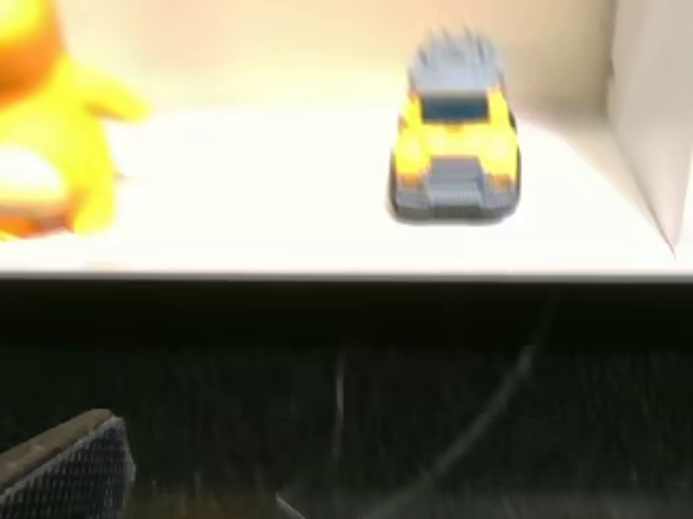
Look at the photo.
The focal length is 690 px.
- Does the yellow-and-grey toy truck measure less than 10 cm from side to side?
- yes
- Report the depth value at the yellow-and-grey toy truck. Use a full sentence.
- From where the picture was taken, the yellow-and-grey toy truck is about 31.2 cm away.
